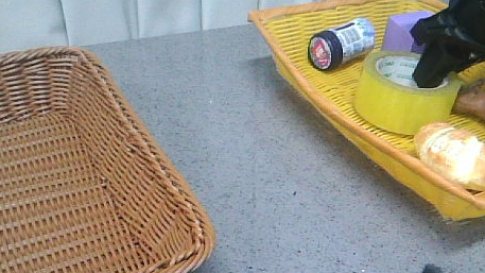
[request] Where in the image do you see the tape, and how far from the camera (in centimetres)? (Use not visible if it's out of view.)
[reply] 393,96, 55.1 cm
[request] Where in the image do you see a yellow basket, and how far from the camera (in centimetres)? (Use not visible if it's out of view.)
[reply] 359,131, 47.8 cm
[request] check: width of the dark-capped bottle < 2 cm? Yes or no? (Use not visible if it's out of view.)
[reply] No.
